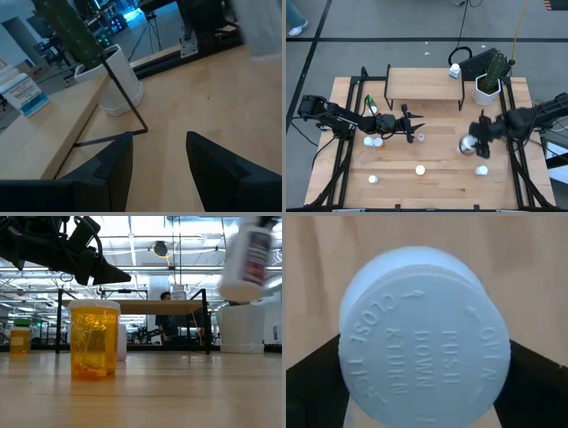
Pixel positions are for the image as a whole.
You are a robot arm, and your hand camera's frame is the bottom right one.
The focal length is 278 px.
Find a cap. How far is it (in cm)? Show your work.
Pixel: (423, 340)
Edge pixels: (339, 341), (509, 341)
Apparent size = 509 - 339 = 170 px
Physical size ≈ 5.0 cm
Distance = focal length · physical size / apparent size = 278 · 5.0 / 170 = 8.2 cm
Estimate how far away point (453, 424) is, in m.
0.09
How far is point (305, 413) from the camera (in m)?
0.06
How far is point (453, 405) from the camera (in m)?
0.09
